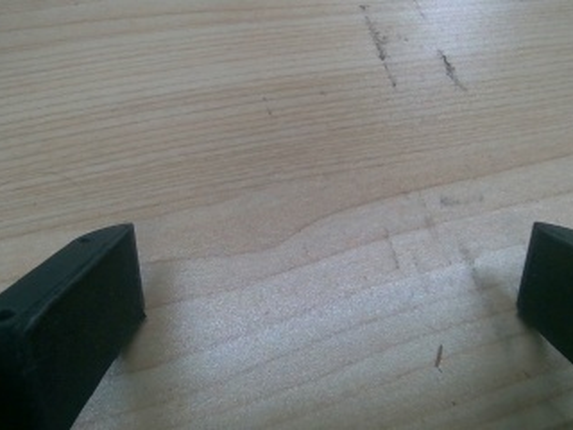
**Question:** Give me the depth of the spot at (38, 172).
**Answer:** Maybe 11.7 centimeters.

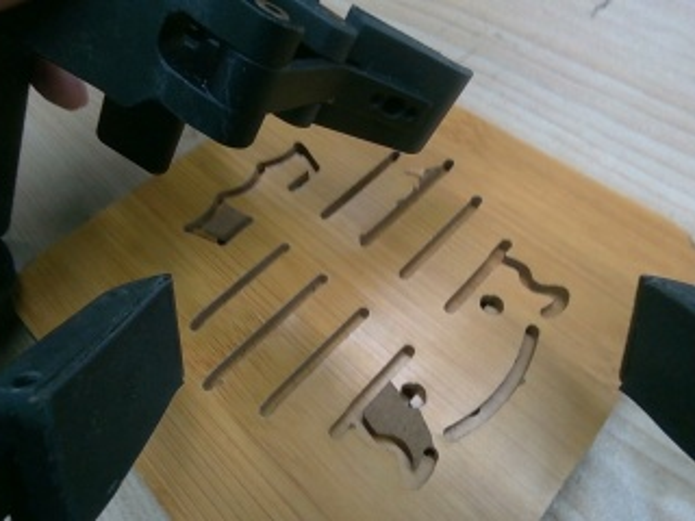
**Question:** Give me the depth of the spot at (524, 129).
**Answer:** Maybe 16.9 centimeters.

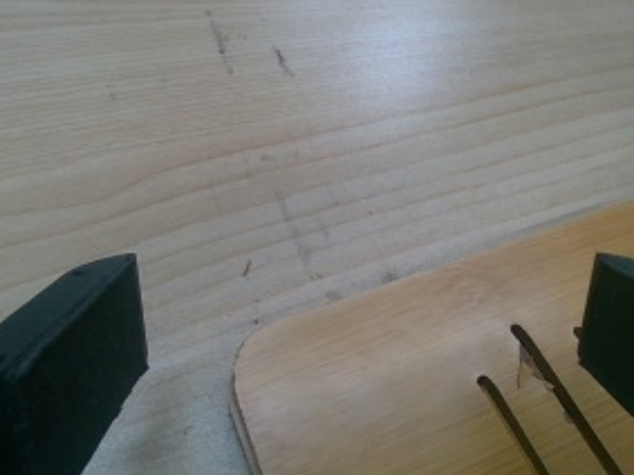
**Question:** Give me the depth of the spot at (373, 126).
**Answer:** Maybe 17.3 centimeters.

